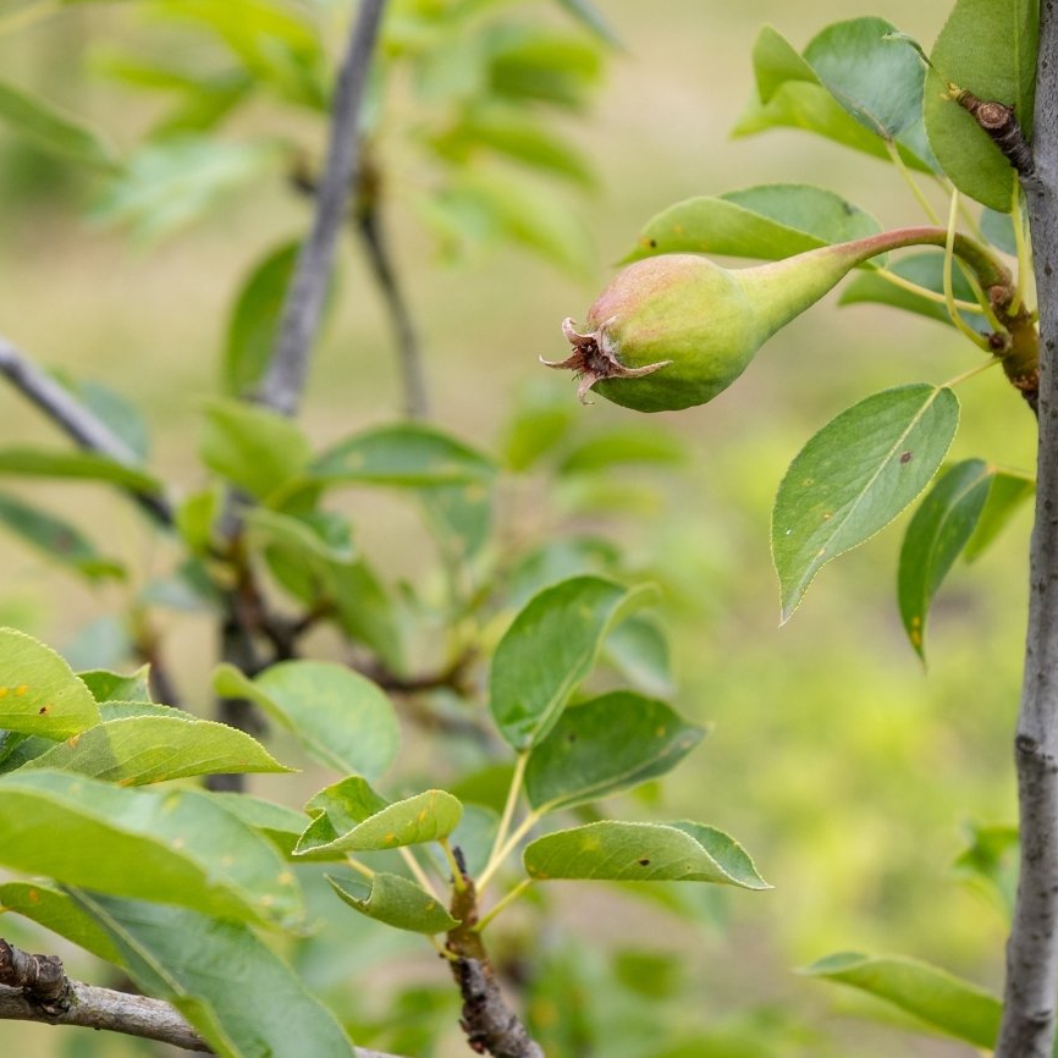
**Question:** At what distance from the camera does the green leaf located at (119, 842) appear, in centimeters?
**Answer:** Maybe 29.0 cm.

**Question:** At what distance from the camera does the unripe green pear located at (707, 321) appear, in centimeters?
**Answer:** Maybe 34.5 cm.

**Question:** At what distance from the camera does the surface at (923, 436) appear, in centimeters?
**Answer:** Maybe 36.2 cm.

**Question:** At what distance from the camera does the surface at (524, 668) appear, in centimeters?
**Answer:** Maybe 43.2 cm.

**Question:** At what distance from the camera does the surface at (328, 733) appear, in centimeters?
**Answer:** Maybe 42.9 cm.

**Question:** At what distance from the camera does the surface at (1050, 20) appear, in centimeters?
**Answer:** Maybe 33.4 cm.

